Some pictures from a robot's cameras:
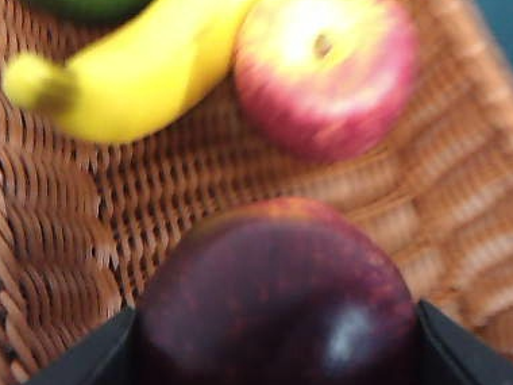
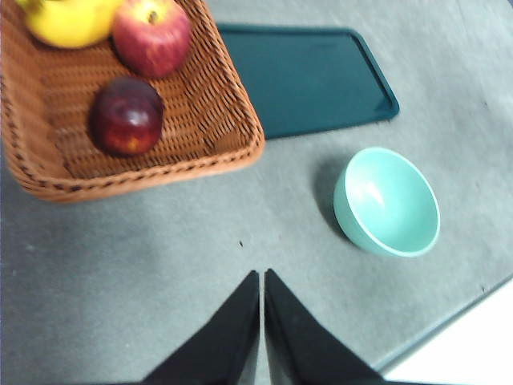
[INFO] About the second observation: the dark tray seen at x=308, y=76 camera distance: 48.2 centimetres
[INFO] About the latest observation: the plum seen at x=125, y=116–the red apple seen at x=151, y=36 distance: 8.4 centimetres
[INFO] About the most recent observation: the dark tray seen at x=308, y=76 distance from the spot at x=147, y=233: 29.8 centimetres
